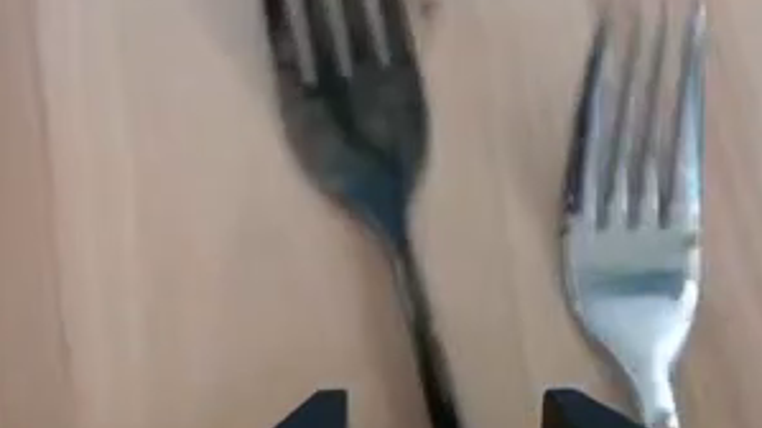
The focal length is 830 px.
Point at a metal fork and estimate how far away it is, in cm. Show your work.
Position in the image: (633, 189)
Opposite edges: (628, 381), (638, 20)
Size in the image = sqrt((638 - 628)**2 + (381 - 20)**2) = 361 px
Actual size ~ 6.4 cm
Depth = focal length * actual size / size in the image = 830 * 6.4 / 361 = 14.7 cm
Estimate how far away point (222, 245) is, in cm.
13.1
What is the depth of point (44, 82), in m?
0.13
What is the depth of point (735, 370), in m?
0.14
